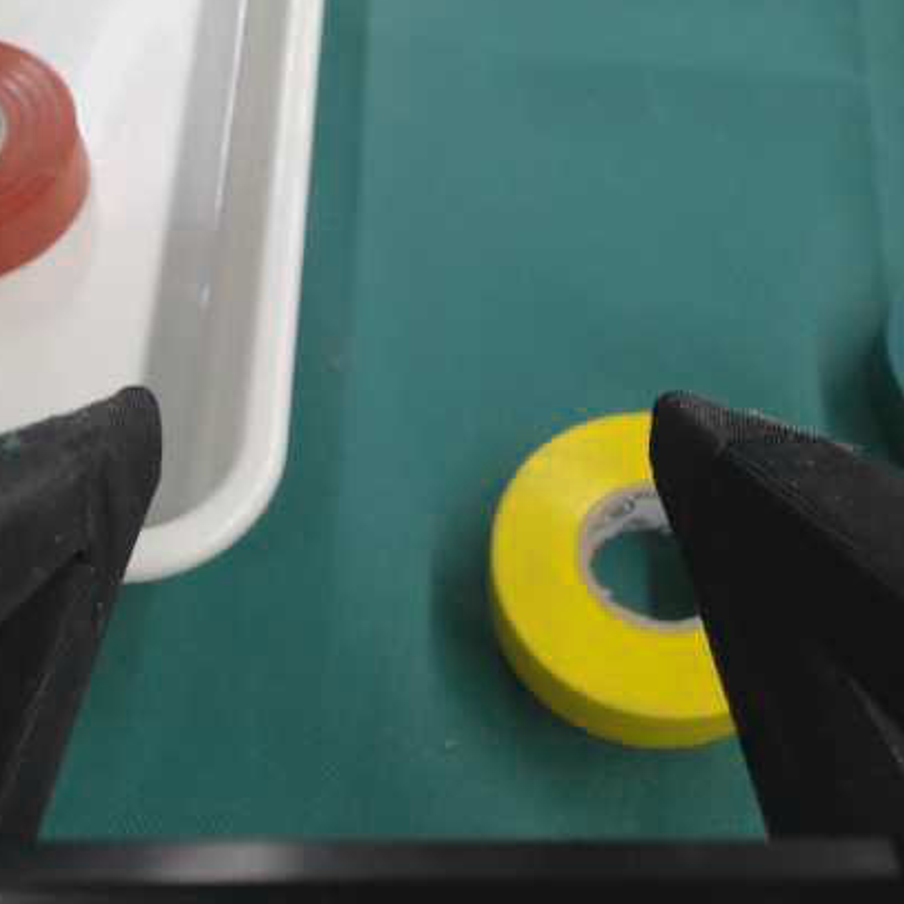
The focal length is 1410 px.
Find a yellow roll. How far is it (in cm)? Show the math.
Pixel: (566, 597)
Edge pixels: (550, 442), (633, 746)
Span in pixels = √((633 − 550)² + (746 − 442)²) = 315 px
Actual span ≈ 6.9 cm
Distance = focal length × actual span ÷ span in pixels = 1410 × 6.9 ÷ 315 = 30.9 cm
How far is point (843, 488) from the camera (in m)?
0.122
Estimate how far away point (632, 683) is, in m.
0.294
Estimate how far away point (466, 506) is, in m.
0.339
